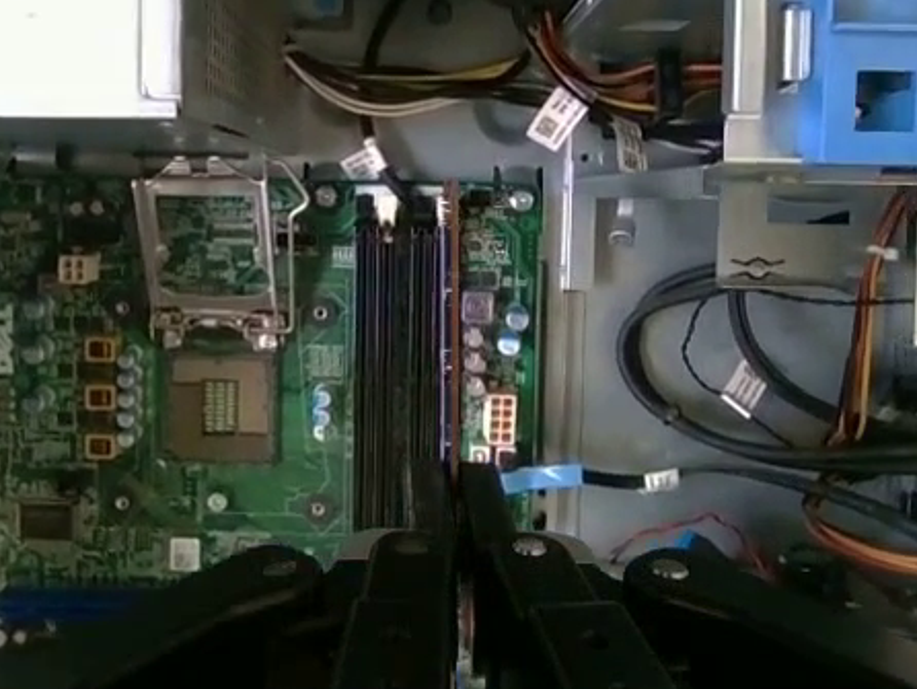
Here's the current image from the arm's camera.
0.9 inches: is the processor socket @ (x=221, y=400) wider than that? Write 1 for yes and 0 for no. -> 1
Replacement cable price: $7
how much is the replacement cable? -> The replacement cable is $7.
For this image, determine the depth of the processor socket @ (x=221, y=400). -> The depth is 12.0 inches.
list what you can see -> Motherboard, memory slots, cables, blue plastic part, gripper
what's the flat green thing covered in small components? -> It's a computer motherboard.
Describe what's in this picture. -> A black gripper reaches over the inside of an open computer case, with a green circuit board on the left and bundles of cables on the right.
